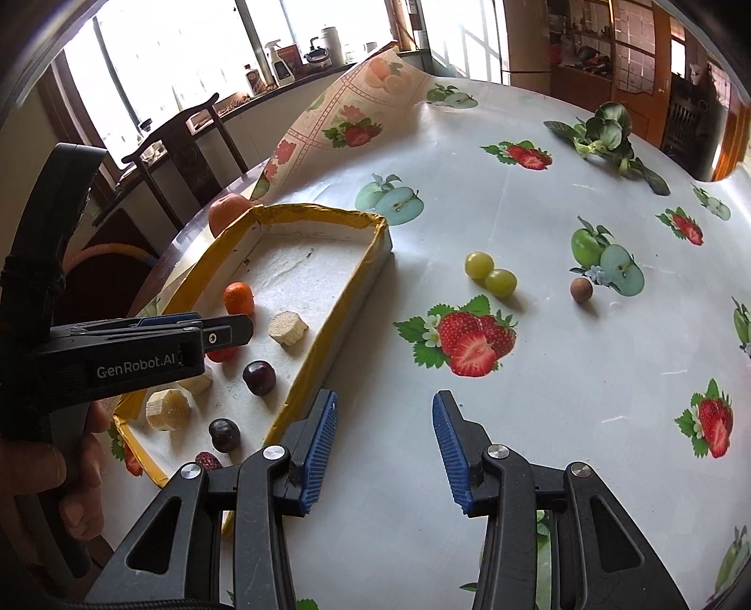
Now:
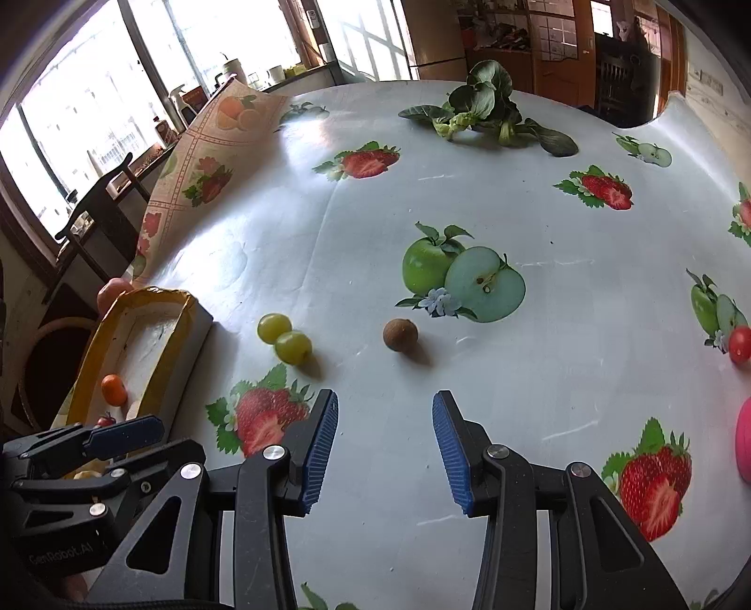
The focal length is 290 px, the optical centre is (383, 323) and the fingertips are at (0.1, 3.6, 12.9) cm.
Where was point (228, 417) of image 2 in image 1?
[427, 334]
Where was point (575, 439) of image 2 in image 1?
[676, 378]
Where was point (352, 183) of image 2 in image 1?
[522, 170]
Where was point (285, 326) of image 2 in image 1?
[491, 264]
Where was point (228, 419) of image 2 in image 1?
[428, 336]
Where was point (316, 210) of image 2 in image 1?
[493, 182]
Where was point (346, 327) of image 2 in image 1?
[535, 277]
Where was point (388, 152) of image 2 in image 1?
[542, 154]
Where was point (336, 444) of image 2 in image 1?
[542, 360]
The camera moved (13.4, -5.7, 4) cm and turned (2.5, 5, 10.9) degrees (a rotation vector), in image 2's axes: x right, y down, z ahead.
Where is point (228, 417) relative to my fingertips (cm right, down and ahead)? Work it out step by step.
In image 1: (427, 334)
Lens distortion: too large to triangulate
Depth by eye ≈ 18.8 cm
Right of the camera ≈ -11.7 cm
Down from the camera ≈ 7.1 cm
Offset = (right, down, depth) - fingertips = (-11.7, 7.1, 18.8) - (0.1, 3.6, 12.9) = (-11.8, 3.5, 5.9) cm
Between the fingers? no
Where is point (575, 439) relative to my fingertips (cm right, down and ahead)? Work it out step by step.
In image 1: (676, 378)
Lens distortion: too large to triangulate
Depth by eye ≈ 12.4 cm
Right of the camera ≈ 10.6 cm
Down from the camera ≈ 6.4 cm
Offset = (right, down, depth) - fingertips = (10.6, 6.4, 12.4) - (0.1, 3.6, 12.9) = (10.5, 2.8, -0.5) cm
Between the fingers? no
